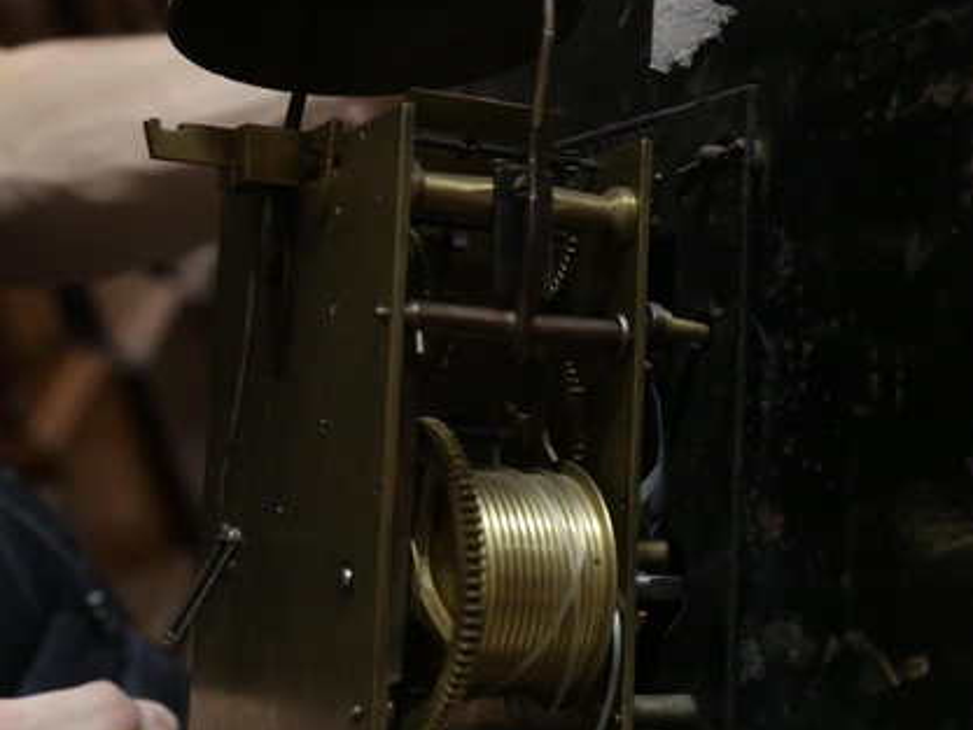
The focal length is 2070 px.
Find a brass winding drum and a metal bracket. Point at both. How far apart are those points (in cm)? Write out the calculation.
Brass winding drum: pixel (507, 581), depth ≈ 49.8 cm
Metal bracket: pixel (257, 157), depth ≈ 54.5 cm
Offset in the image plane ≈ 12.5 cm
Depth offset = 54.5 - 49.8 = 4.7 cm
Total distance = √(offset in the image plane² + depth offset²) = √(12.5² + 4.7²) = 13.4 cm
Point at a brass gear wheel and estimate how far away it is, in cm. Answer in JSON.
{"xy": [463, 593], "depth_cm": 49.3}
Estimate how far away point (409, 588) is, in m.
0.517
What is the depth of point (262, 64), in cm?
59.1
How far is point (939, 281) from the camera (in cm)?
50.4
